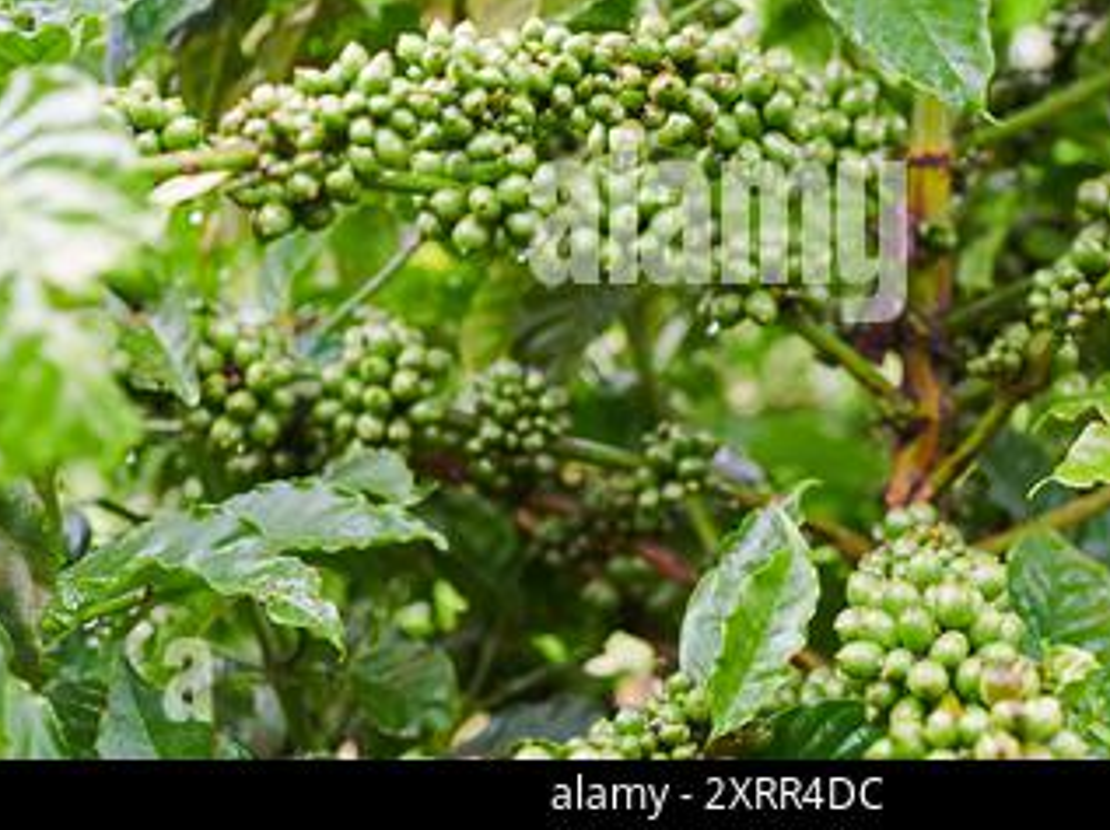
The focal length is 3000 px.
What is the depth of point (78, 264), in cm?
60.3
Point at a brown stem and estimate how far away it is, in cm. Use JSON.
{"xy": [926, 306], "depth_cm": 97.3}
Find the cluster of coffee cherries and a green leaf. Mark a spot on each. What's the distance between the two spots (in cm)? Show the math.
Cluster of coffee cherries: at (526, 120), depth ≈ 80.7 cm
Green leaf: at (239, 555), depth ≈ 79.1 cm
Difference in the image plane ≈ 13.7 cm
Depth difference = 80.7 − 79.1 = 1.6 cm
Straight-line distance = √(difference in the image plane² + depth difference²) = √(13.7² + 1.6²) = 13.8 cm
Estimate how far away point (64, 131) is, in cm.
63.4
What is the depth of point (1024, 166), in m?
1.115
